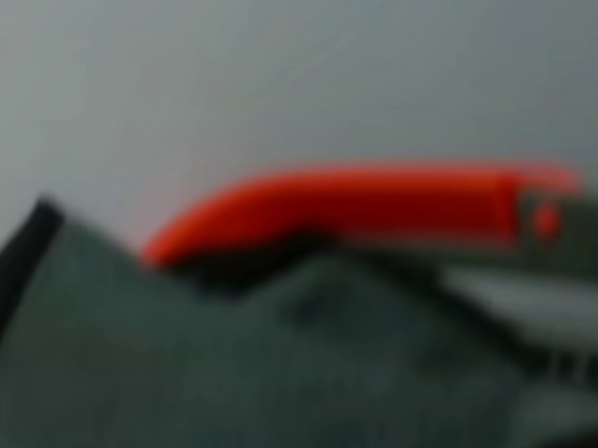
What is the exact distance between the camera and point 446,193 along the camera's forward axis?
1.205 ft

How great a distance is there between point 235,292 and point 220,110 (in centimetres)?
6.3

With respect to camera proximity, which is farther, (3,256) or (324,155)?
(324,155)

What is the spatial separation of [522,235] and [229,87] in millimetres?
111

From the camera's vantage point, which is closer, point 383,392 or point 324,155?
point 383,392

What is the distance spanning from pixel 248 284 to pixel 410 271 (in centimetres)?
4.9

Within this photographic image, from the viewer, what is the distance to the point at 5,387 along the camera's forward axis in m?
0.34

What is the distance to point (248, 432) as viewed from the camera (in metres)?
0.35

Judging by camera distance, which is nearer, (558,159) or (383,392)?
(383,392)

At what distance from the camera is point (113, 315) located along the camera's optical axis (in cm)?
35.1

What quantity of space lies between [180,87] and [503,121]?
0.494 ft

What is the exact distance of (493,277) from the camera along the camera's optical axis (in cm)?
38.4

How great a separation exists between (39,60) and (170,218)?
0.221 feet

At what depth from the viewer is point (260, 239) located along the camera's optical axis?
1.333ft

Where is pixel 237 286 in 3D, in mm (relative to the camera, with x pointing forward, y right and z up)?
(393, -19, -19)

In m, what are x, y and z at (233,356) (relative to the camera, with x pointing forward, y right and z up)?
(0.358, -0.018, -0.037)

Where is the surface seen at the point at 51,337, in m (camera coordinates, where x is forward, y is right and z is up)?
(0.344, -0.066, -0.030)

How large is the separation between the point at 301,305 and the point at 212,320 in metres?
0.03

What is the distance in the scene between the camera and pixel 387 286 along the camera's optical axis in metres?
0.39

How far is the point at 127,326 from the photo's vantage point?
352 mm

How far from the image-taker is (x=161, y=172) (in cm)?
40.3
